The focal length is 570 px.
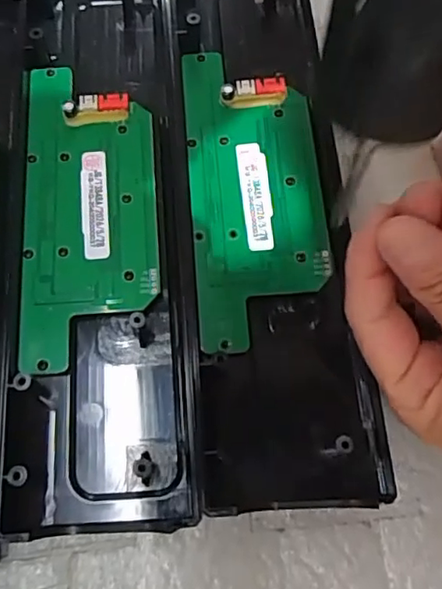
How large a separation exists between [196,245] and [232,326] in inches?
1.44

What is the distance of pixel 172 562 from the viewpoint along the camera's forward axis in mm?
205

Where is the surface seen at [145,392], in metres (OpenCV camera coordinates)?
(-0.029, 0.037, 0.220)

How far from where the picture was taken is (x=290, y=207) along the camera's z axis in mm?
236

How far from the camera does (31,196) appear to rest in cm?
23.0

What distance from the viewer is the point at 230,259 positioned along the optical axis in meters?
0.228

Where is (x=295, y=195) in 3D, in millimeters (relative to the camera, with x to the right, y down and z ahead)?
(31, -42, 237)

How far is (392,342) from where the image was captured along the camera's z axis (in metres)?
0.193

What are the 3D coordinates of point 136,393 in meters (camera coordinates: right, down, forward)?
(-0.033, 0.037, 0.219)

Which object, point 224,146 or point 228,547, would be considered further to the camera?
point 224,146

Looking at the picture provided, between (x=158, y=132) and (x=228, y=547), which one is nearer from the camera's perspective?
(x=228, y=547)

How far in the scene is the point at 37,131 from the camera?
23.8 cm

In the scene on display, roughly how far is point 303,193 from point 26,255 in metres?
0.116

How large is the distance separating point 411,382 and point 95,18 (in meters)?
0.219

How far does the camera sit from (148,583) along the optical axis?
0.203 metres

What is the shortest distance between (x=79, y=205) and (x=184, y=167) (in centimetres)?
4.8

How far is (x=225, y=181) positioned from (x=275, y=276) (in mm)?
46

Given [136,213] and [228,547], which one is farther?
[136,213]

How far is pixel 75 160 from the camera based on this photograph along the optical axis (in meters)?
0.236

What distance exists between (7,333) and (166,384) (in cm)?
6.4

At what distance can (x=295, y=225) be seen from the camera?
23.3cm
